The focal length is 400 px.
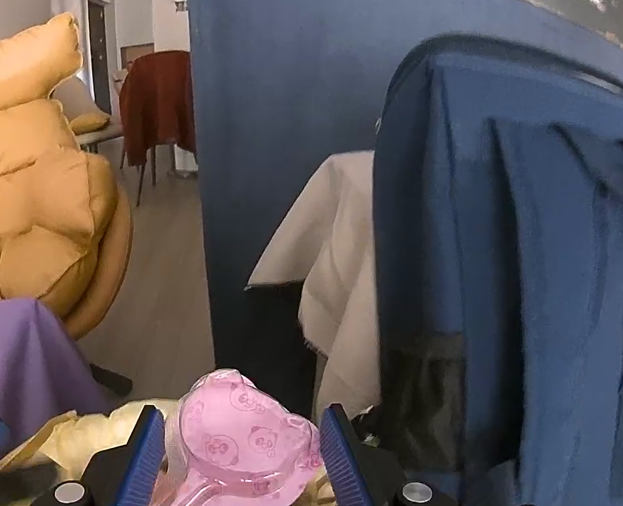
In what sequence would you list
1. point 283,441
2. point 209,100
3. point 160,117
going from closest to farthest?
point 283,441 → point 209,100 → point 160,117

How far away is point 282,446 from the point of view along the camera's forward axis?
11.6 cm

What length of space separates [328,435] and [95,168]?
0.668 metres

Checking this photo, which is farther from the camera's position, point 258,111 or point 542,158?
point 258,111

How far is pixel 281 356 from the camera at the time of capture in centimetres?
64.2

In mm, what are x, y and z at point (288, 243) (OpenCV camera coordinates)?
(-30, -12, 526)

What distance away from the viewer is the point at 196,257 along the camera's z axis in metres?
1.711

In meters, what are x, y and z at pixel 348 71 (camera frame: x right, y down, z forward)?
(0.053, -0.229, 0.474)

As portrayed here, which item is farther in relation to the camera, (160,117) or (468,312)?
(160,117)

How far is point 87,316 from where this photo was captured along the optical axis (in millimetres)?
608

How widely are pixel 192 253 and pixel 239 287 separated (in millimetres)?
1229

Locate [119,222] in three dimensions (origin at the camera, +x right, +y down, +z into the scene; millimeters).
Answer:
(-332, -62, 654)

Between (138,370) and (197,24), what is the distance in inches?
36.95

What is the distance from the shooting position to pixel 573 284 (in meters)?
0.176

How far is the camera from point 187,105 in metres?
1.904

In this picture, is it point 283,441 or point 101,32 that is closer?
point 283,441

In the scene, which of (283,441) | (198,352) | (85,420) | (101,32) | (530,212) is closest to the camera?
(283,441)

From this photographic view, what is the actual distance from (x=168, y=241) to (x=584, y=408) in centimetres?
184.8

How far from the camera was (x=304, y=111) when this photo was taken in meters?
0.490

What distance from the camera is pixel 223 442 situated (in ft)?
0.376

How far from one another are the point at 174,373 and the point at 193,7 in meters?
0.935

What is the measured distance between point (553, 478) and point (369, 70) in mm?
468

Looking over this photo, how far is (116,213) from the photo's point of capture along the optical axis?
65.2cm
